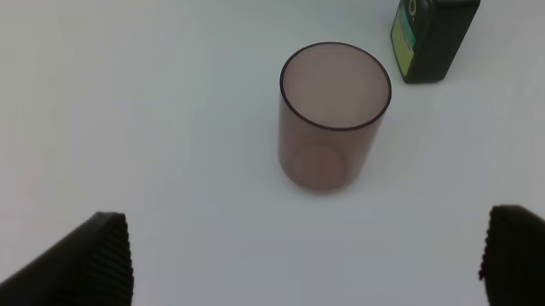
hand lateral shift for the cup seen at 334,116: Right by 3cm
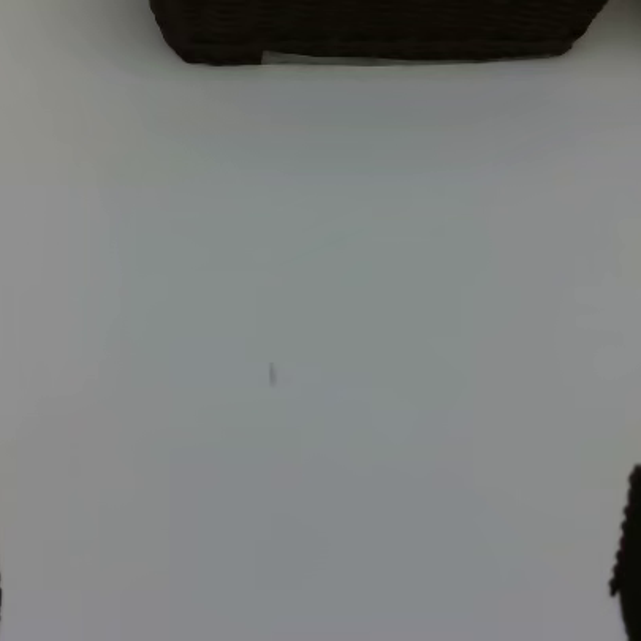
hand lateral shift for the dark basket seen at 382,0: Right by 5cm
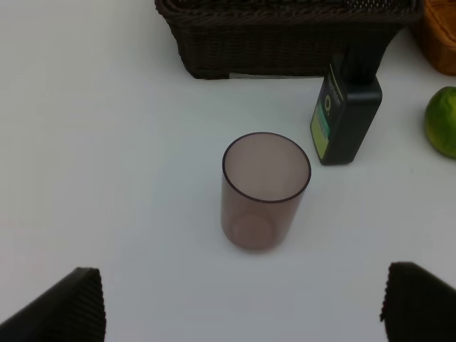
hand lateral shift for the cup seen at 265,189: Right by 3cm
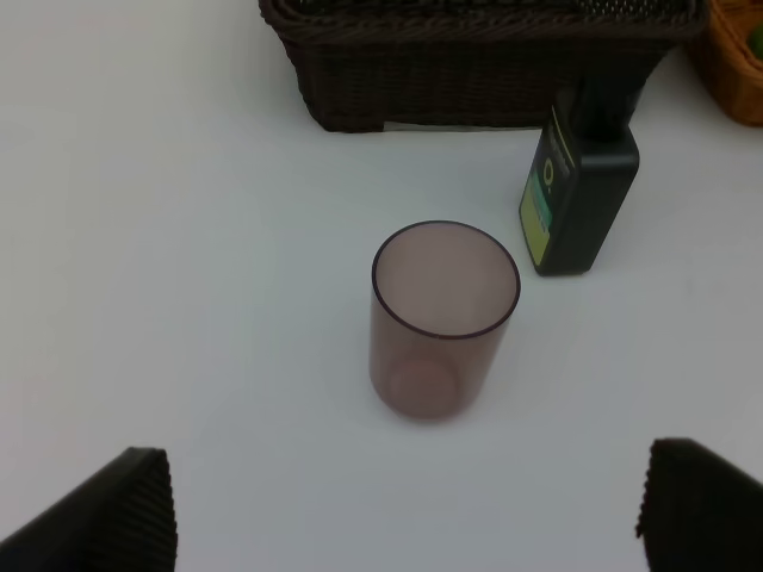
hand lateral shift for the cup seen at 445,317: Right by 3cm
